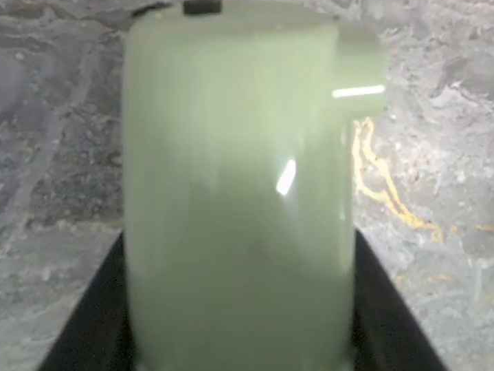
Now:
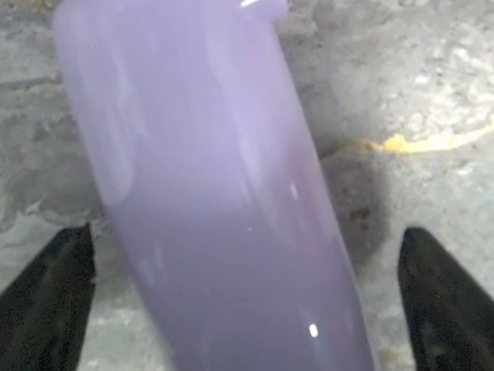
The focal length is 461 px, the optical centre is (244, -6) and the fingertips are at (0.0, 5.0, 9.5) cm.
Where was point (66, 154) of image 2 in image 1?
[485, 52]
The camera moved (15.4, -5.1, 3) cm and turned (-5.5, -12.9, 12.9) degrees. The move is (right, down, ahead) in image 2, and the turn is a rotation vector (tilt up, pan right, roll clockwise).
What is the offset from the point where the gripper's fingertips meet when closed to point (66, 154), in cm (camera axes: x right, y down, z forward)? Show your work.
Same point in image 1: (485, 52)
Lens distortion: small
With the camera's turn undone = (485, 52) rotated by (5.5, 12.9, -12.9) degrees = (639, -64)
Parallax in x = 639 − 66 = 573 px
Pixels from centre = 639 − 244 = 395 px
Depth = (focal length × move right − pixels from centre × move ahead) ÷ parallax = (461 × 15.4 − 395 × 3) ÷ 573 = (7099.4 − 1185) ÷ 573 = 5914.4 ÷ 573 = 10.3 cm
Right of the camera ≈ -4.0 cm
Down from the camera ≈ 3.3 cm
From the fingertips = (right, down, depth) − fingertips = (-4.0, 3.3, 10.3) − (0.0, 5.0, 9.5) = (-4.0, -1.7, 0.8) cm
Between the fingers? maybe
